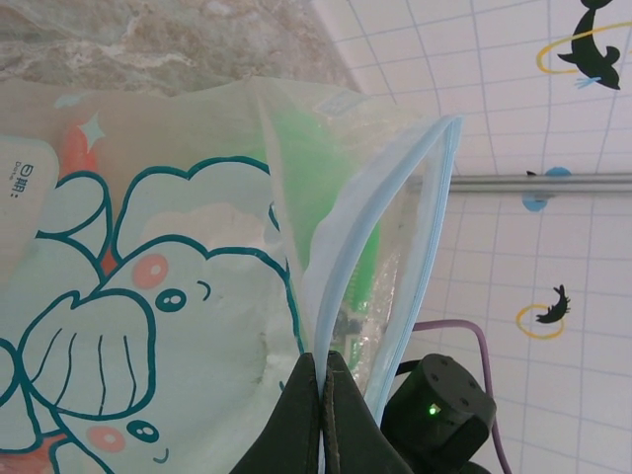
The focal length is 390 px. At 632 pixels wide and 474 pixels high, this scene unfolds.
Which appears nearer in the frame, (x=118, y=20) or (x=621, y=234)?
(x=118, y=20)

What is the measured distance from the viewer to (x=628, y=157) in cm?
69.9

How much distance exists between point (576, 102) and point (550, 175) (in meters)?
0.228

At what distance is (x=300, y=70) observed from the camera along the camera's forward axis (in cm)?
51.2

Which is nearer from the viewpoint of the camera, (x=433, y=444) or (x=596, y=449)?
(x=433, y=444)

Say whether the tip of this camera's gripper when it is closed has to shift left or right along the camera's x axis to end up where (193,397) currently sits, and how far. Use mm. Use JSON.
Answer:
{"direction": "left", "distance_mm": 70}

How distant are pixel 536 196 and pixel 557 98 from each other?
275 millimetres

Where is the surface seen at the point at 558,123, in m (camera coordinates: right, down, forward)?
(0.422, -0.199, 0.663)

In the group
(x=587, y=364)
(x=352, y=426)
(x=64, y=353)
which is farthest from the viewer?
(x=587, y=364)

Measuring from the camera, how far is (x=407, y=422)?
29.8cm

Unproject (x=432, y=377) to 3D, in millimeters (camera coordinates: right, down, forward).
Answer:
(90, 107, 296)

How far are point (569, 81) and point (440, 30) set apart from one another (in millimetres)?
213

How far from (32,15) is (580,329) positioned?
0.880 metres

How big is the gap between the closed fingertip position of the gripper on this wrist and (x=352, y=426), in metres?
0.035

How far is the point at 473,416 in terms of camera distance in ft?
0.930

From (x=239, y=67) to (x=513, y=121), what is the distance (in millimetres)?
516

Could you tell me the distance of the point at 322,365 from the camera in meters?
0.083

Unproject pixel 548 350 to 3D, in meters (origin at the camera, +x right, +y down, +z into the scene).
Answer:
(0.442, 0.210, 0.724)

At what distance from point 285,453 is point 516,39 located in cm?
63.4

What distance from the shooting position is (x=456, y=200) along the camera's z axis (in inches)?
35.96

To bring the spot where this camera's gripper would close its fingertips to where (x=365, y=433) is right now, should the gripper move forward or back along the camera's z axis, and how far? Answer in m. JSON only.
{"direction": "back", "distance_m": 0.037}

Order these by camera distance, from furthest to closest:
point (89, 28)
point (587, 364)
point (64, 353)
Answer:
point (587, 364) → point (89, 28) → point (64, 353)

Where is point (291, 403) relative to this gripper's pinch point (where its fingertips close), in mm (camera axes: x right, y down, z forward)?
(-5, -4, -28)

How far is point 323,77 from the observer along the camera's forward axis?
0.562 m

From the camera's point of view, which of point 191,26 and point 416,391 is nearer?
point 416,391

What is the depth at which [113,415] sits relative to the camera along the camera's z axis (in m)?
0.209

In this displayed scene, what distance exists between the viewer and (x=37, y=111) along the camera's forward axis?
25.7cm
